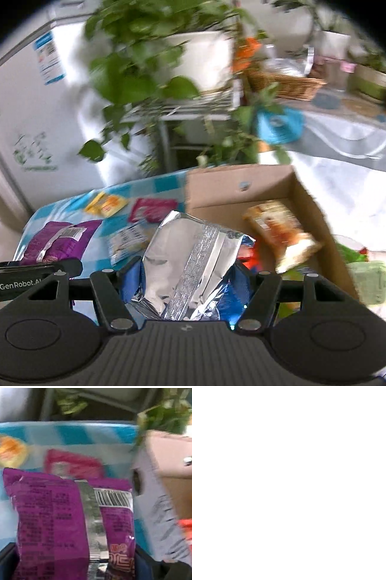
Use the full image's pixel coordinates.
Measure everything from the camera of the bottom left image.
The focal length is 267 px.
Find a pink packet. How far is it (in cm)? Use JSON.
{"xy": [74, 467], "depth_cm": 37.4}
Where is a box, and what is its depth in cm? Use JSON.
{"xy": [188, 459], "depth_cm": 38.5}
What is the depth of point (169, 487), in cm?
38.3
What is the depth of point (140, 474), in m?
0.344
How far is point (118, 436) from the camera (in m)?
0.490
